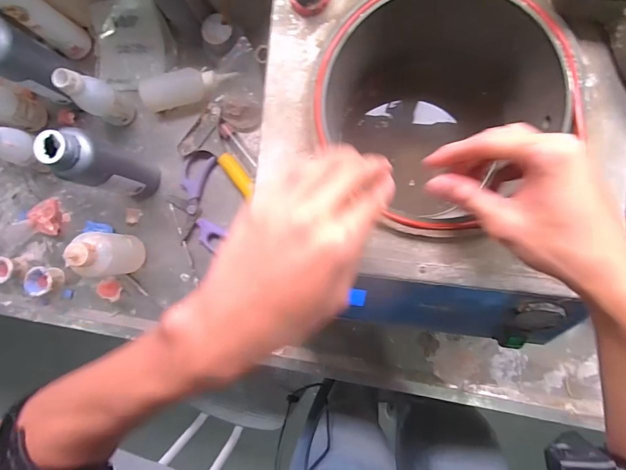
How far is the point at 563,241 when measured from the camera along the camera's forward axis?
8.46 inches

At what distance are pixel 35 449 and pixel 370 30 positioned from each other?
463 mm

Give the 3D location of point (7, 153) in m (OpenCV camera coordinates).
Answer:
(-0.461, -0.122, 0.549)

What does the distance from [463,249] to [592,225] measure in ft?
0.360

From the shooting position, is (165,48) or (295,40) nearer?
(295,40)

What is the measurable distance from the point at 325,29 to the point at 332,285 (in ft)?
0.822

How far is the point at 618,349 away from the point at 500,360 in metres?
0.345

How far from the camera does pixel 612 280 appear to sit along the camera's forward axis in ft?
0.676

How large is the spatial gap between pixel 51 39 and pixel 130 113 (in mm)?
156

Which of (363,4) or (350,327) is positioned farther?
(350,327)

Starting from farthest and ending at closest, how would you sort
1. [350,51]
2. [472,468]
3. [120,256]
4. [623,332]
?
[472,468] → [120,256] → [350,51] → [623,332]

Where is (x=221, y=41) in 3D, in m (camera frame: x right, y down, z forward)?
(-0.130, -0.275, 0.518)

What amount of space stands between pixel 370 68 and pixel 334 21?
10.7 centimetres

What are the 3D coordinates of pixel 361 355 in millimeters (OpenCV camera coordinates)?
(74, 184, 559)

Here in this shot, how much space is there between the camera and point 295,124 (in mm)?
332

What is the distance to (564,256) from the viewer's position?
0.709ft

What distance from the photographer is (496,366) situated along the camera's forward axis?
0.534 m

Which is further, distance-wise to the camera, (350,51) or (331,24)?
(350,51)

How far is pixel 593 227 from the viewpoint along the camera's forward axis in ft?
0.687

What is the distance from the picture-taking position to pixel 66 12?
56.6 cm

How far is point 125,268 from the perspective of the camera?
1.815 ft

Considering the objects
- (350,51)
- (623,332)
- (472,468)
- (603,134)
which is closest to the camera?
(623,332)

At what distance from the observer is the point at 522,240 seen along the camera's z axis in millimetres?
229
